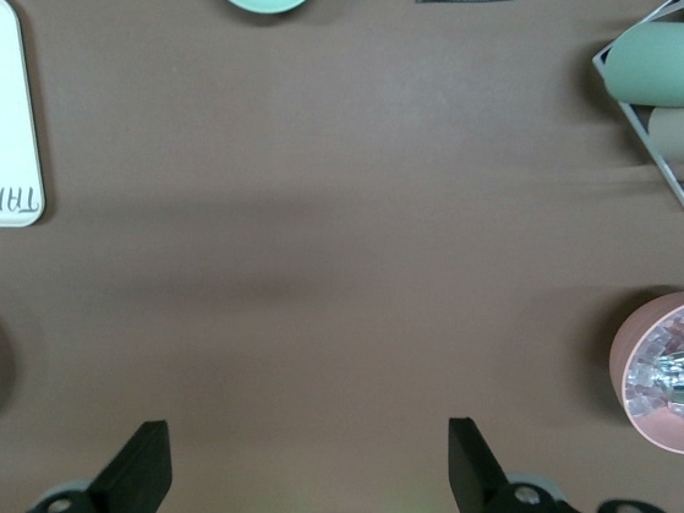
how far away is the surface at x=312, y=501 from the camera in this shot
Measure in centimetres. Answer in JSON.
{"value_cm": 68.3}
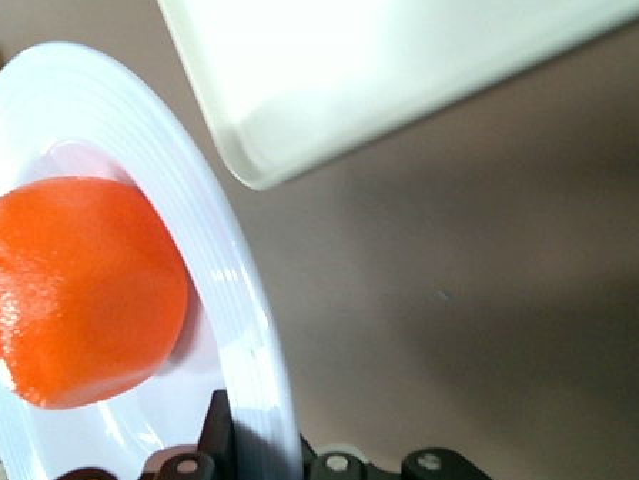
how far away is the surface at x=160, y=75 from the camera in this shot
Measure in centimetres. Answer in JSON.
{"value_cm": 42.9}
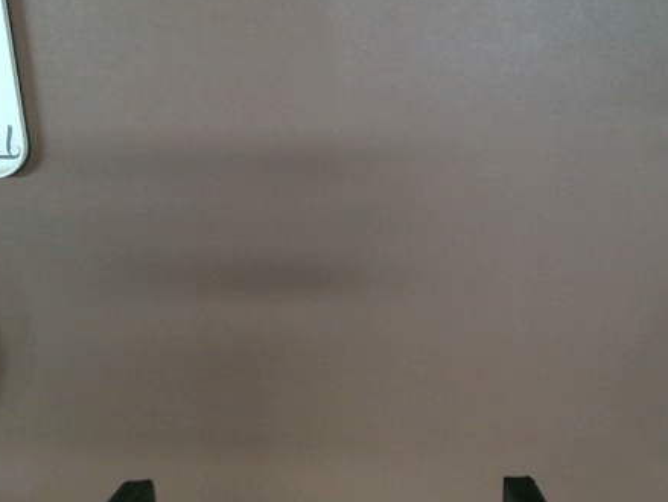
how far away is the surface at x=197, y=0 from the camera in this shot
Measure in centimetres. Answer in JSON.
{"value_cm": 51.4}
